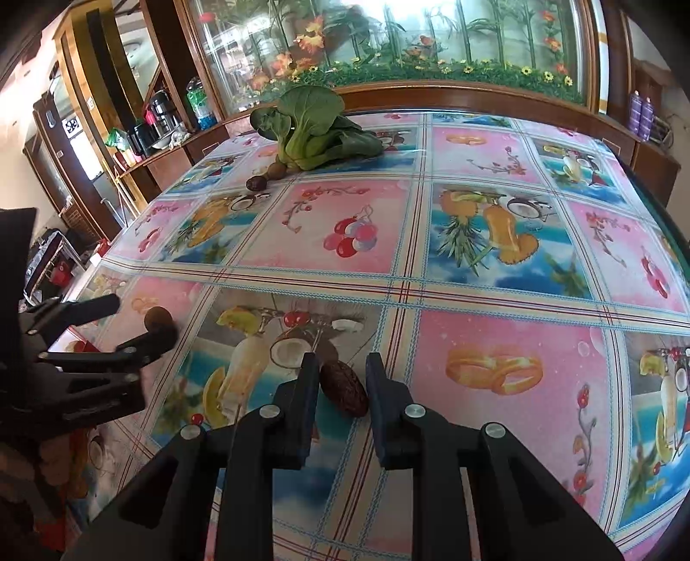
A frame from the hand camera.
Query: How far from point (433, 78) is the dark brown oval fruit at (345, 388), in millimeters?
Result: about 1178 millimeters
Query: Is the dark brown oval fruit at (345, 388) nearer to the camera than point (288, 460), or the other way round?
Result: point (288, 460)
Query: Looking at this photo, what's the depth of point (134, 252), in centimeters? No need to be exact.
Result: about 28 centimeters
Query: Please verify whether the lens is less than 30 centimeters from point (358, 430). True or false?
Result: true
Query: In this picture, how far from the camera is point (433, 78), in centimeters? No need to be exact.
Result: about 77 centimeters
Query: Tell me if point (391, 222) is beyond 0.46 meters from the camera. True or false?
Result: false
